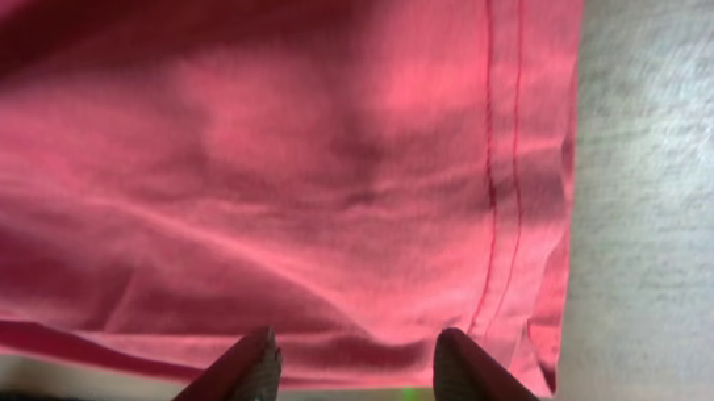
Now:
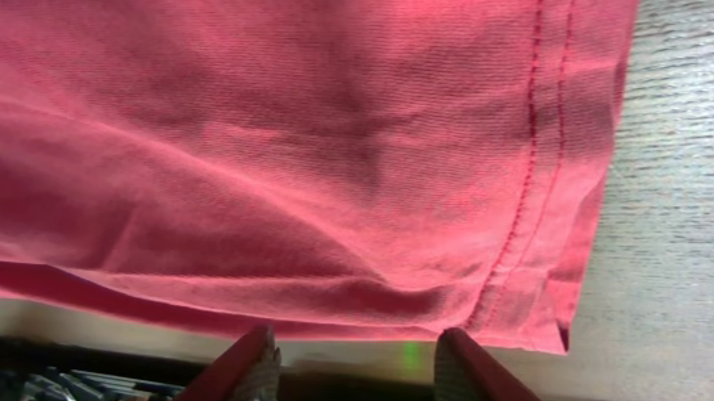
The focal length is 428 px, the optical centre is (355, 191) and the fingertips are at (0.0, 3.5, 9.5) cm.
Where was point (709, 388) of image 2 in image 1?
out of view
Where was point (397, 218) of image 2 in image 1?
[378, 281]
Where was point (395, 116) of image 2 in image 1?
[369, 192]
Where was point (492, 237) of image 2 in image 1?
[468, 293]
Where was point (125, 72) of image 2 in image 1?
[126, 158]
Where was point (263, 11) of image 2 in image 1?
[249, 108]
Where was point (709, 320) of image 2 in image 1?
[687, 358]
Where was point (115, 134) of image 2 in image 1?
[116, 207]
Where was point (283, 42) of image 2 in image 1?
[267, 133]
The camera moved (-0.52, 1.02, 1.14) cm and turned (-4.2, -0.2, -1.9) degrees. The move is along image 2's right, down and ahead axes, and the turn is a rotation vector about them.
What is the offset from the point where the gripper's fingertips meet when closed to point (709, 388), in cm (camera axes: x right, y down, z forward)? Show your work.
Same point in image 1: out of view, so can't triangulate
Estimated depth ≈ 20.8 cm
Right of the camera ≈ 17.4 cm
Down from the camera ≈ 9.7 cm
From the fingertips = (right, down, depth) - fingertips = (17.4, 9.7, 20.8) - (0.0, 3.5, 9.5) = (17.4, 6.2, 11.3) cm
Between the fingers? no
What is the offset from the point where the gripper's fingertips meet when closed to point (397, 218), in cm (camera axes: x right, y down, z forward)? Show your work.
Same point in image 1: (378, 281)
Lens distortion: small
Without the rotation = (378, 281) rotated by (4.2, 0.2, 1.9) degrees = (377, 249)
Parallax in y = 249 - 218 = 31 px
Pixels from centre = 249 - 191 = 58 px
Depth = (focal length × move down - pixels from centre × move ahead) / parallax = (428 × 1.02 - 58 × 1.14) / 31 = (436.56 - 66.12) / 31 = 370.44 / 31 = 11.9 cm
Right of the camera = (x - centre x) × depth / focal length = (397 - 355) × 11.9 / 428 = 1.2 cm
Down from the camera = (y - centre y) × depth / focal length = (218 - 191) × 11.9 / 428 = 0.8 cm
From the fingertips = (right, down, depth) - fingertips = (1.2, 0.8, 11.9) - (0.0, 3.5, 9.5) = (1.2, -2.7, 2.4) cm
Between the fingers? no
